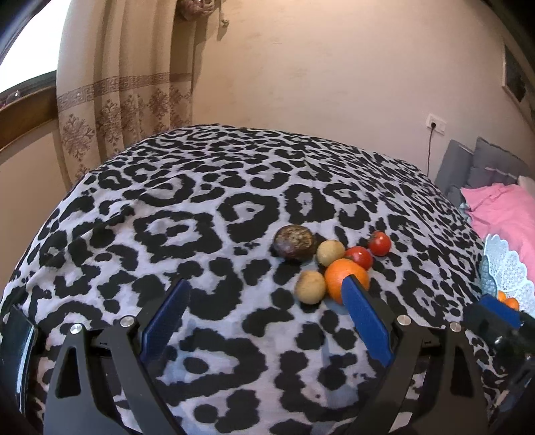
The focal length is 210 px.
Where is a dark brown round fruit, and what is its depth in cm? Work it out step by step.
Position in the image: (294, 242)
Edge pixels: (273, 239), (315, 245)
Apparent size = √((315 - 273)² + (245 - 239)²) = 42 px
Real size ≈ 3.9 cm
Depth = focal length · real size / apparent size = 210 · 3.9 / 42 = 19.5 cm
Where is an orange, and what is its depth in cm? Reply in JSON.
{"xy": [342, 268], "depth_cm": 14.9}
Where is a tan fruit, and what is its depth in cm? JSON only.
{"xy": [311, 287], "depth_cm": 14.7}
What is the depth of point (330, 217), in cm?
24.1
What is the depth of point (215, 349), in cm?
11.8
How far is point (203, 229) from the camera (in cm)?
20.2
